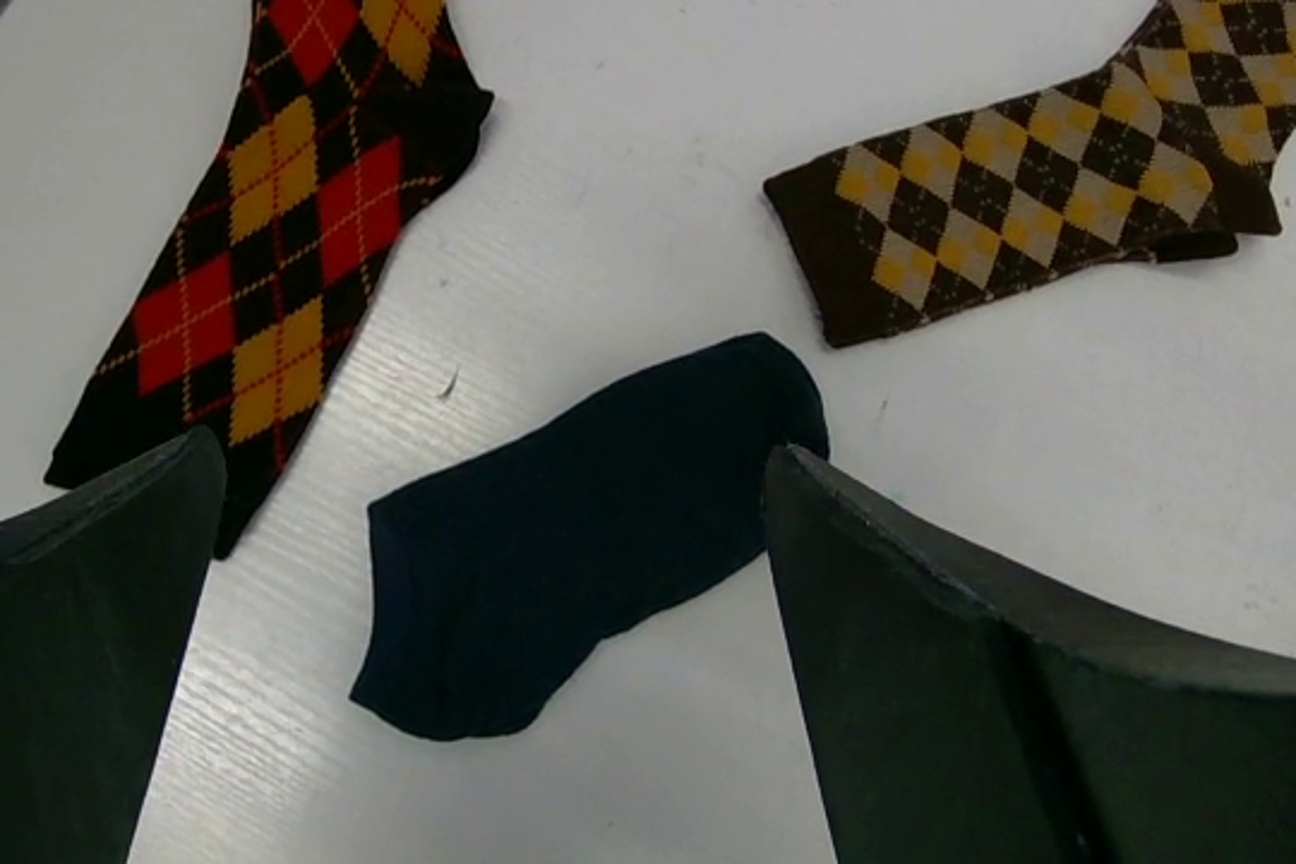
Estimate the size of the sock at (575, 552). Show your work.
Physical size: about 18.0 cm
Edges: (367, 656), (823, 430)
Size in the image = sqrt((823 - 367)^2 + (656 - 430)^2) = 509 px
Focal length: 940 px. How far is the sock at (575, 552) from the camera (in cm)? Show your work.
Depth = focal length * physical size / size in the image = 940 * 18.0 / 509 = 33.2 cm
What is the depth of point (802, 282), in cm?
36.8
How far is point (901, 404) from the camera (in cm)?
36.2
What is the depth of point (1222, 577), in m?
0.362
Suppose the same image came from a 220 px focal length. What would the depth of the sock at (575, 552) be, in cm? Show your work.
Depth = focal length * physical size / size in the image = 220 * 18.0 / 509 = 7.8 cm
